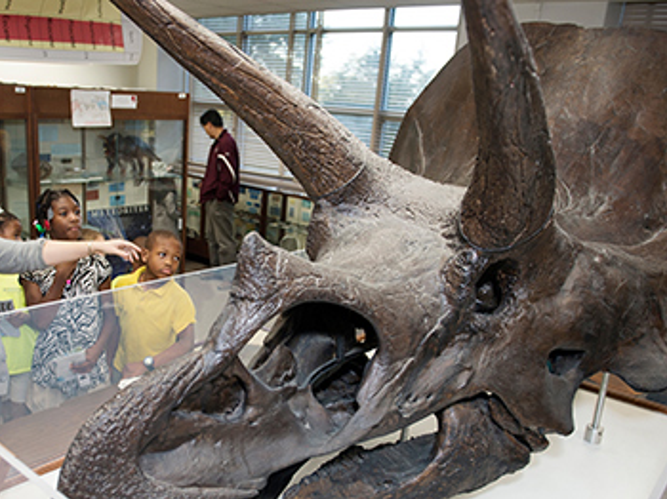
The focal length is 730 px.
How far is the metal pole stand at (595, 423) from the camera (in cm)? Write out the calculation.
Edges: (604, 372), (595, 445)
Physical span ≈ 27.8 cm
Span in the image = √((604 - 595)² + (445 - 372)²) = 74 px
Depth = focal length · physical span / span in the image = 730 · 27.8 / 74 = 274.2 cm
